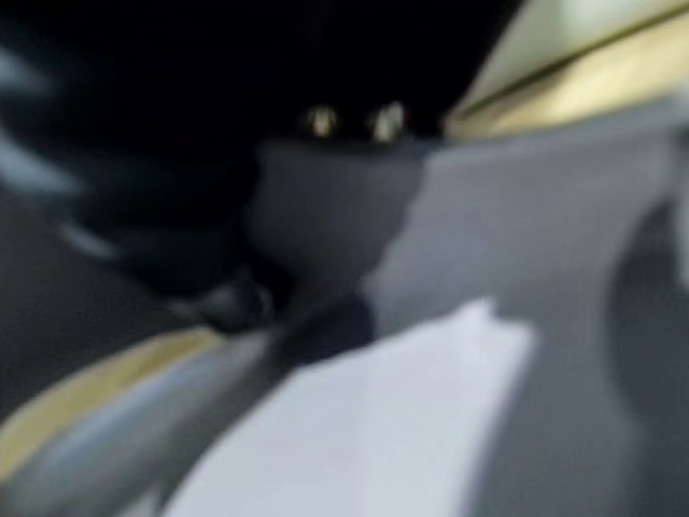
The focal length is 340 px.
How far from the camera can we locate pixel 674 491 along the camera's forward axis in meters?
0.080

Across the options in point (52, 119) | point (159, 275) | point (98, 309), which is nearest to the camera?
point (52, 119)

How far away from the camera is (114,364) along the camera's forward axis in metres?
0.114

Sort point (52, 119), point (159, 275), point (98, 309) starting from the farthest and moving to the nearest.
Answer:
point (98, 309) > point (159, 275) > point (52, 119)

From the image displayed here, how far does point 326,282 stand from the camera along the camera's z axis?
3.86 inches

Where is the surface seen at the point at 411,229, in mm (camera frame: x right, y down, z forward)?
(23, -13, 94)

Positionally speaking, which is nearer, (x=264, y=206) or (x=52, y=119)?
(x=52, y=119)

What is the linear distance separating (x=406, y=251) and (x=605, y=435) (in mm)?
72

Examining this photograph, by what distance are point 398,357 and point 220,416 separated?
0.053 m

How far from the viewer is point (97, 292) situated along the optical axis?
4.01 inches

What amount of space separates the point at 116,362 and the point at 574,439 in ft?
0.456

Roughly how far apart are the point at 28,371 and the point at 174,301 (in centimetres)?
7.9

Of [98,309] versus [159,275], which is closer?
[159,275]

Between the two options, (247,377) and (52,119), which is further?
(247,377)

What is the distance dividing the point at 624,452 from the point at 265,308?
0.097 meters

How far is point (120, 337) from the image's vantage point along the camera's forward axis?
0.356ft

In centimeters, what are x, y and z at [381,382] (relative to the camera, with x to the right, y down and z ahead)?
(1.7, 3.4, 10.7)

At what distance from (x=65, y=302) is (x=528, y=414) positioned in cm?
13.9

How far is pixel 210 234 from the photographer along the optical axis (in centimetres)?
7.4

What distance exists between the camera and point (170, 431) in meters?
0.093

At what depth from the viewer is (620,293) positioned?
0.101 m

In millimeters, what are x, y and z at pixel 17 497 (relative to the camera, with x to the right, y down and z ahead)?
(-93, 66, 99)

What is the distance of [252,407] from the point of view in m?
0.089
